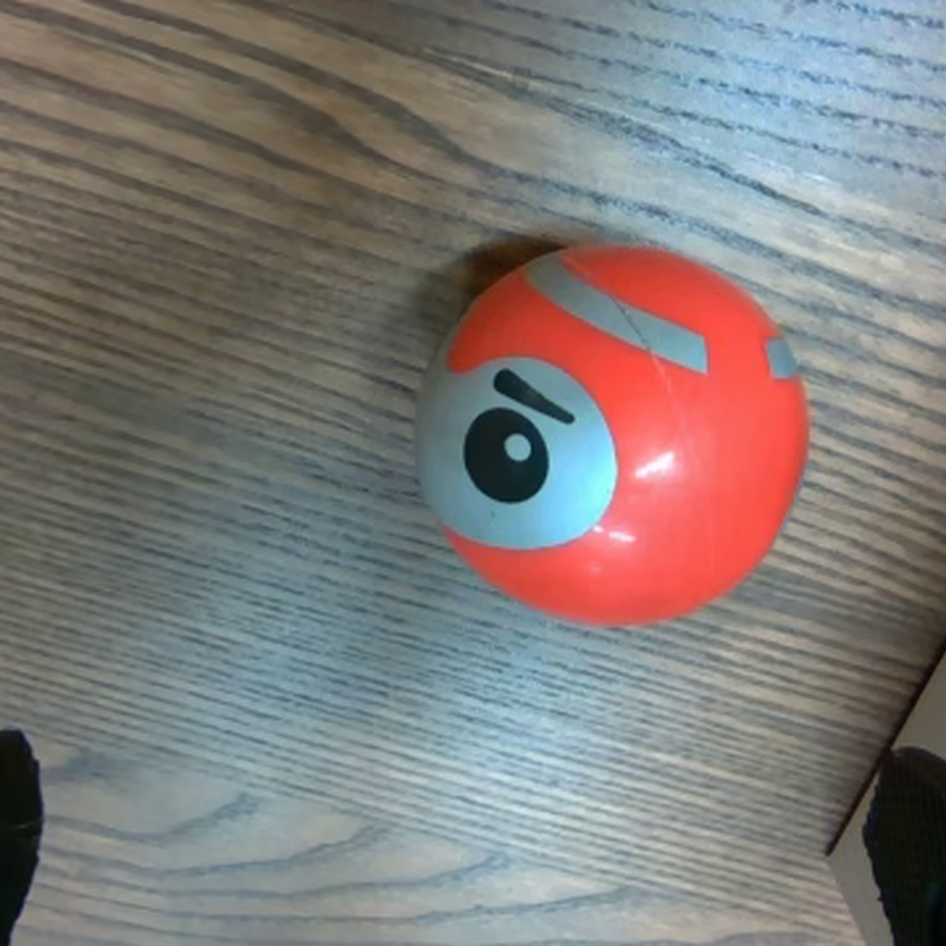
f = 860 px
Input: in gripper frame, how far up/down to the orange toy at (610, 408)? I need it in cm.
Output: 3.3 cm up
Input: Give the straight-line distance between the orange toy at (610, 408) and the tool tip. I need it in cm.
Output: 4.8 cm
